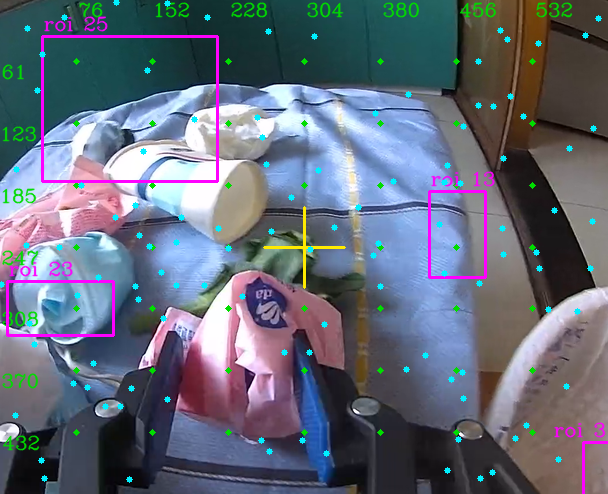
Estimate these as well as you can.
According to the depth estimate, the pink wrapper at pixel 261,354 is 0.10 meters from the camera.
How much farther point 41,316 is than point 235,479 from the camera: 0.02 meters.
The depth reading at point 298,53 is 1.49 meters.
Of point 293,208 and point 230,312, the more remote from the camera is point 293,208.
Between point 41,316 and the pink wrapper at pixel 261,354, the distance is 0.13 meters.
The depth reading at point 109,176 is 0.20 meters.
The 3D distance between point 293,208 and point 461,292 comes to 0.13 meters.
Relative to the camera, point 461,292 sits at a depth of 0.19 meters.
